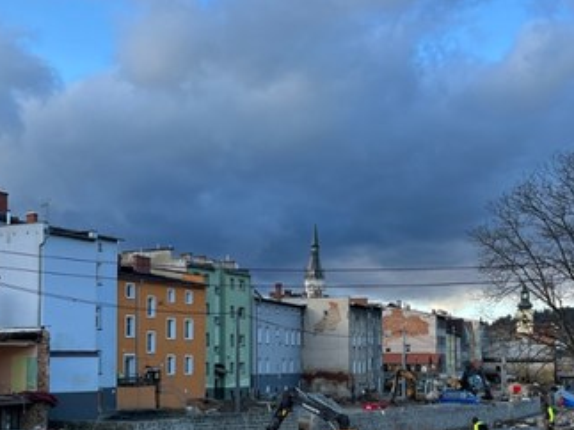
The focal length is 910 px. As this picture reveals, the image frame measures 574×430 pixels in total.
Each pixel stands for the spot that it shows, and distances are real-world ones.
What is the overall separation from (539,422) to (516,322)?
3283 cm

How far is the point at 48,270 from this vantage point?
45.8m

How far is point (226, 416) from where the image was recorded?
46.9 metres

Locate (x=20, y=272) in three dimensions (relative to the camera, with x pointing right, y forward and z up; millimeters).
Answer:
(-13639, 45608, -2949)

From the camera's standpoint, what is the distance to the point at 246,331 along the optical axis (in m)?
70.6

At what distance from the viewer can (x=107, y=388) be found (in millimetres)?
49348

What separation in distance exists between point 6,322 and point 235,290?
26385 millimetres

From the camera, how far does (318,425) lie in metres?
53.5

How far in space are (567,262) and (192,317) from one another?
3041cm

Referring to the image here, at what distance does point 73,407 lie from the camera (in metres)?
44.4

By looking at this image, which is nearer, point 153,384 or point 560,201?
point 560,201

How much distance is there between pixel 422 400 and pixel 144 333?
32929mm

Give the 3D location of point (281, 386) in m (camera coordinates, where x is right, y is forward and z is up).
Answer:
(-0.46, 76.59, -14.42)

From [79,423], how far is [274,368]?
36.7 metres

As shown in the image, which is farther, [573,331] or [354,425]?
[354,425]

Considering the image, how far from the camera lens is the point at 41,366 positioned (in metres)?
39.6

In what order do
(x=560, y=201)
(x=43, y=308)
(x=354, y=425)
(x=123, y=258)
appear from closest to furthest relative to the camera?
(x=560, y=201) → (x=43, y=308) → (x=354, y=425) → (x=123, y=258)

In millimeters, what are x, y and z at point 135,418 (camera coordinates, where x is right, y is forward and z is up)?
(-7884, 46910, -10657)

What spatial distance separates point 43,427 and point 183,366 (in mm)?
22014

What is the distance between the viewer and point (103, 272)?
50331 mm

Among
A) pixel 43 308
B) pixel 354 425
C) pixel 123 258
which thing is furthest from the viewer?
pixel 123 258

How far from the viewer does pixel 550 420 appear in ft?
141

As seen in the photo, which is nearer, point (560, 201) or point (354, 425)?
point (560, 201)
